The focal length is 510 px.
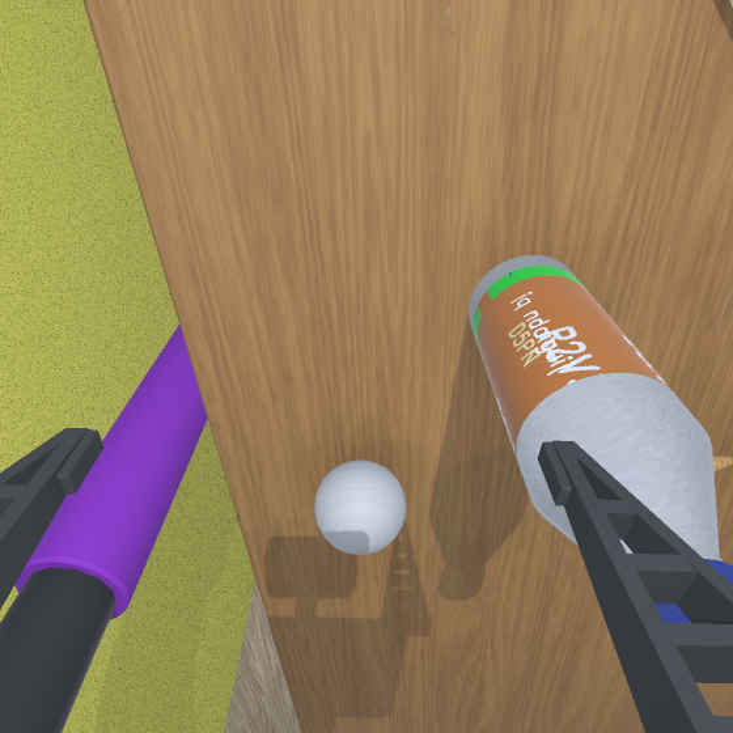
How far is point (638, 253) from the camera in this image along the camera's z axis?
274 mm

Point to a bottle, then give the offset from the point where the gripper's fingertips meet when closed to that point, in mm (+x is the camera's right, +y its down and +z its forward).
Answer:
[592,402], offset (85, -5, 56)

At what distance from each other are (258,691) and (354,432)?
100.33 inches

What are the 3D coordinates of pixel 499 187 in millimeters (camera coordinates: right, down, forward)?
(67, -90, 255)

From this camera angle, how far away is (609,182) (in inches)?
9.99

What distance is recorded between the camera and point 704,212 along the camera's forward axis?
0.262 metres

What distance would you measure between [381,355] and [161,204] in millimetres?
145

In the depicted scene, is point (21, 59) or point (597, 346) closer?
point (597, 346)

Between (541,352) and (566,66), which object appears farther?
(566,66)

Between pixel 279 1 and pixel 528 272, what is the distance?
16.4 centimetres

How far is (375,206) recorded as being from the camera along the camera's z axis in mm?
261

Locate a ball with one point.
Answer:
(360, 507)

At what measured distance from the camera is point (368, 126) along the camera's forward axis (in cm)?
24.1

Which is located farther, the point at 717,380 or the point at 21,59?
the point at 21,59

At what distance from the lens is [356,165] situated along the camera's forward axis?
0.250m

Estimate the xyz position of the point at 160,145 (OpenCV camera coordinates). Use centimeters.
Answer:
(-9.9, -10.6, 24.6)

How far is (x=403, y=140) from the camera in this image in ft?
0.800

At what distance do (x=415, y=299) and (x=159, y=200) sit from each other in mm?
144

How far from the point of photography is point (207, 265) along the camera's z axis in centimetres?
27.9
